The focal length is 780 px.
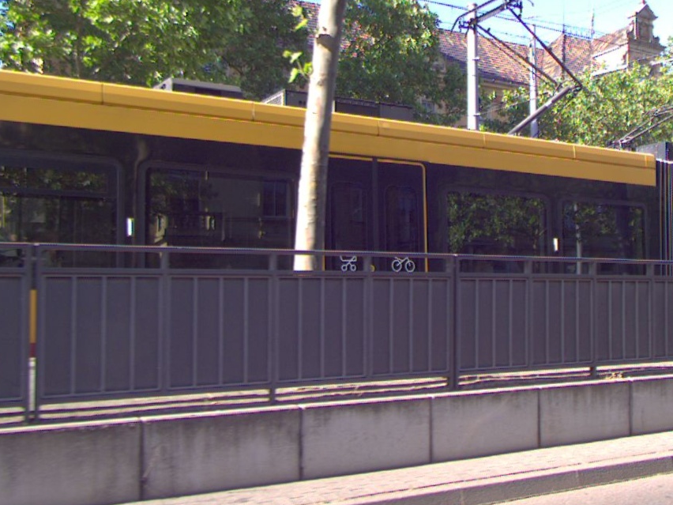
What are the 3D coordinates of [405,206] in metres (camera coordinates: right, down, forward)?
(0.90, -0.56, 10.00)

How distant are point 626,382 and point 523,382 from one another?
1.14 meters

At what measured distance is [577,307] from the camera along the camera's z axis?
20.7ft

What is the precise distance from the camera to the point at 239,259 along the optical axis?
4.86 meters

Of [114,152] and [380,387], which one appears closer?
[380,387]

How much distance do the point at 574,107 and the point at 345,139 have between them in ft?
97.3

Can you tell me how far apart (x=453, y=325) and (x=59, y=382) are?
2.71 meters

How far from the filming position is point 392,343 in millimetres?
5390

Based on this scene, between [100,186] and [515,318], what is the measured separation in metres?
4.51

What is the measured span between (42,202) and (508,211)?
7700 mm

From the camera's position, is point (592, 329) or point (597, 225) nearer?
point (592, 329)

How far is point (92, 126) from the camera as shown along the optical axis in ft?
27.1

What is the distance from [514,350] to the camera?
5966mm

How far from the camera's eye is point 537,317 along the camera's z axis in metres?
6.06

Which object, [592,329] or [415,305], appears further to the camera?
[592,329]

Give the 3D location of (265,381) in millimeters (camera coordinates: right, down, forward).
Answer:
(-453, 800, 5037)

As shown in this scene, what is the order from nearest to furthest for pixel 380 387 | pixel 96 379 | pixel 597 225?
pixel 96 379
pixel 380 387
pixel 597 225

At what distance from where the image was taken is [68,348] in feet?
14.7

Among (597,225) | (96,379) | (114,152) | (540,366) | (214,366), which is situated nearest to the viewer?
(96,379)

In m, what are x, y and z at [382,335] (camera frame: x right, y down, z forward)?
(0.33, 0.56, 5.44)

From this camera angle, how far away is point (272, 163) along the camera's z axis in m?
8.97

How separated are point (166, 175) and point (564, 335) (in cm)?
620

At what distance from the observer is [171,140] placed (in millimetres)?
8627
